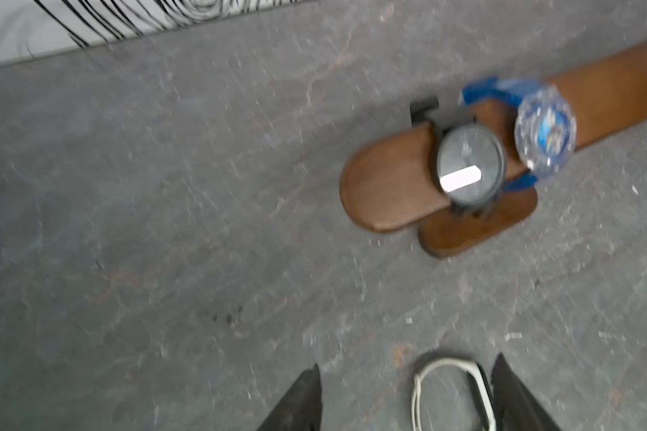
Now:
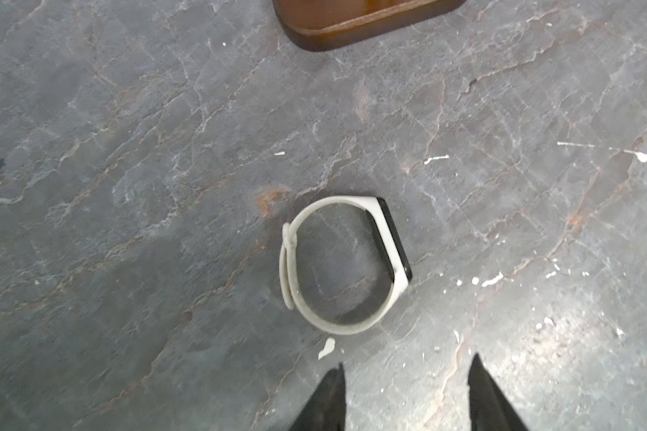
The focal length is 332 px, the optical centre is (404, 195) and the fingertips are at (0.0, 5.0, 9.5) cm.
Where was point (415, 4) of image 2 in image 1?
[498, 226]
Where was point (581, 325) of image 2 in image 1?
out of view
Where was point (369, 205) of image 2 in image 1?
[472, 369]
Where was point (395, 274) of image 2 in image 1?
[489, 426]
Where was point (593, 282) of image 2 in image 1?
out of view
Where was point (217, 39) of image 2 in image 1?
[375, 239]
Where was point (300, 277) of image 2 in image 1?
[421, 417]
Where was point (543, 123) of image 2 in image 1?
[587, 317]
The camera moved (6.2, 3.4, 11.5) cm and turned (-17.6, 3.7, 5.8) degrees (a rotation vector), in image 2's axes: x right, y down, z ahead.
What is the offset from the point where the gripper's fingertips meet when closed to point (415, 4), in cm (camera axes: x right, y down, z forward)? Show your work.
Same point in image 1: (498, 226)
Lens distortion: small, but non-square pixels can throw off triangulation
Depth by eye: about 19.7 cm
Right of the camera: about 0.6 cm
Down from the camera: about -10.6 cm
Offset = (right, down, depth) - fingertips = (0.6, -10.6, 19.7) - (0.0, 5.0, 9.5) = (0.6, -15.6, 10.2) cm
Is that point where the fingertips would close? no
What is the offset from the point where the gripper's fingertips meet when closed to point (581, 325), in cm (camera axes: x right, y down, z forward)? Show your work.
Same point in image 1: out of view, so can't triangulate
Depth by eye: about 19.1 cm
Right of the camera: about 10.2 cm
Down from the camera: about 7.0 cm
Offset = (right, down, depth) - fingertips = (10.2, 7.0, 19.1) - (0.0, 5.0, 9.5) = (10.2, 2.0, 9.6) cm
Is that point where the fingertips would close? no
